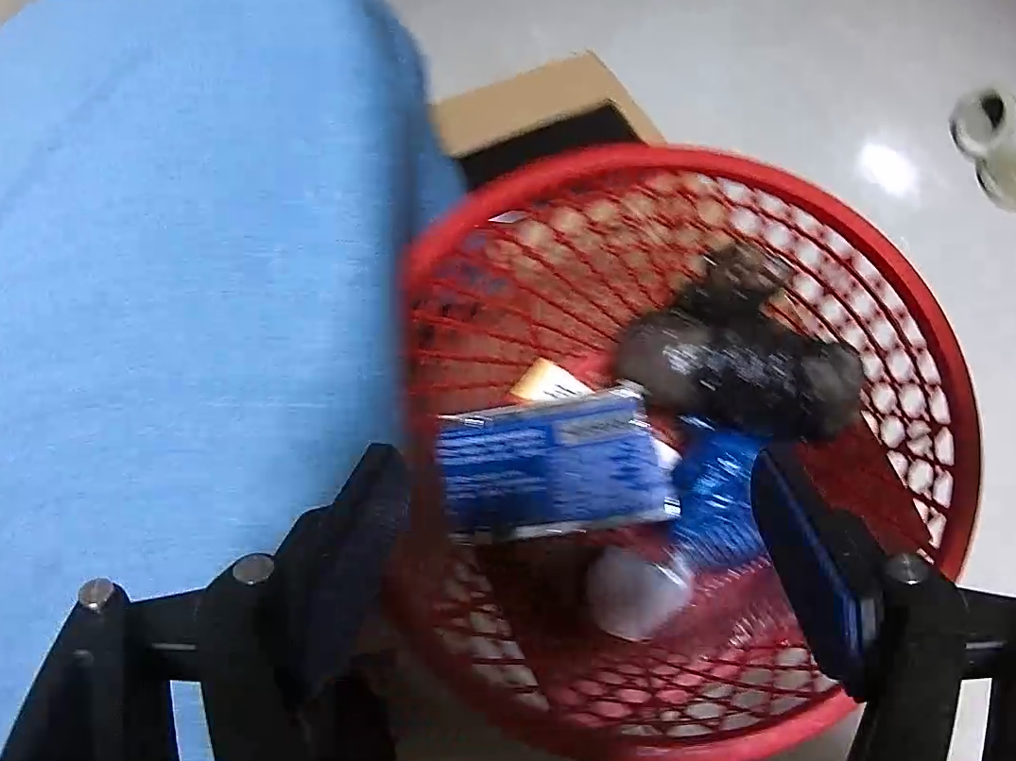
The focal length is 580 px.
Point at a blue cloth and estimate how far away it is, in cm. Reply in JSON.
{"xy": [133, 241], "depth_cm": 18.1}
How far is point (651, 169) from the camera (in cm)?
25.3
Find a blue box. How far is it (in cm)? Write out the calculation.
Position in the image: (549, 472)
Edges: (442, 485), (661, 450)
Size in the image = √((661 - 442)² + (485 - 450)²) = 222 px
Physical size ≈ 9.2 cm
Distance = focal length · physical size / size in the image = 580 · 9.2 / 222 = 24.0 cm
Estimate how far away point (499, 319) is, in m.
0.281
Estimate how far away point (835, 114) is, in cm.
104.9
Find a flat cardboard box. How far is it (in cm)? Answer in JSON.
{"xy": [540, 104], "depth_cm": 44.2}
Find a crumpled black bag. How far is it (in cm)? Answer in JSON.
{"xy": [738, 363], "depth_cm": 25.8}
